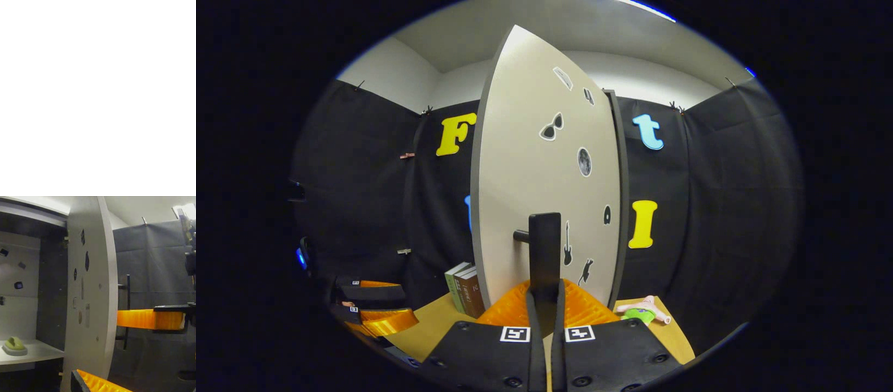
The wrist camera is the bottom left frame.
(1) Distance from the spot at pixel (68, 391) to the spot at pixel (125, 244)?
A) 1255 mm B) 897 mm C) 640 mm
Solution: A)
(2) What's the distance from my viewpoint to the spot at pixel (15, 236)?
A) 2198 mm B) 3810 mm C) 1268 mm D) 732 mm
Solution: D)
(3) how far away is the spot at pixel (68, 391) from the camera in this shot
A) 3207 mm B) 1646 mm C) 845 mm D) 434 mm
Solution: D)
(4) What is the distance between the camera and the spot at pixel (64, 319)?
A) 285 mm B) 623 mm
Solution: B)
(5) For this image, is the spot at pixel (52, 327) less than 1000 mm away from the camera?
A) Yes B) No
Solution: A)
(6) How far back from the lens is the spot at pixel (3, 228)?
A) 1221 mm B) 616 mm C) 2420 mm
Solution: B)
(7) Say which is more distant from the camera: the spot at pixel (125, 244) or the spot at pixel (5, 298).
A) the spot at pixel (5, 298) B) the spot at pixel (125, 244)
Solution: B)
